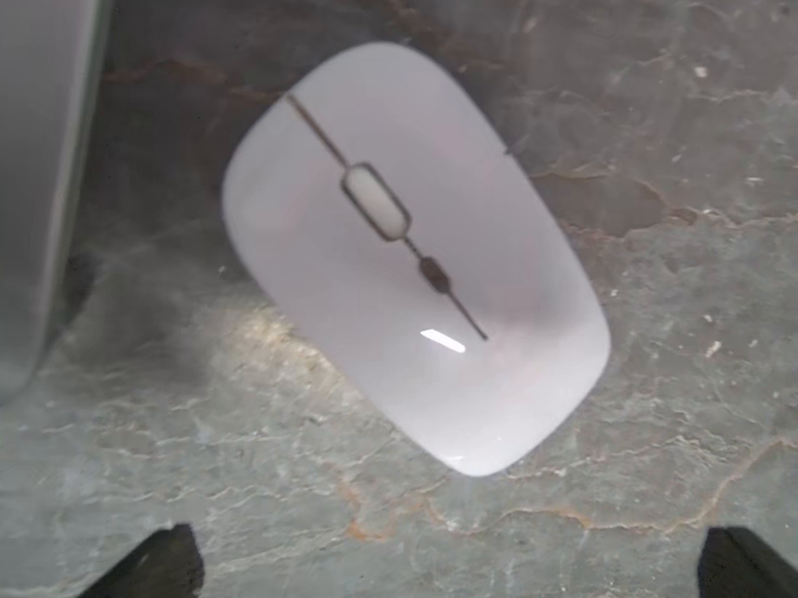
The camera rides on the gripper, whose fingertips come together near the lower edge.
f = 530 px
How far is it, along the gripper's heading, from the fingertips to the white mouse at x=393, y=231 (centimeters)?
Approx. 3.4 cm.
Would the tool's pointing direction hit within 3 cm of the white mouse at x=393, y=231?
no
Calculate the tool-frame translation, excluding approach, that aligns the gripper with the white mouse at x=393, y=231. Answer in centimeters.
Left by 0.9 cm, then up by 4.6 cm.
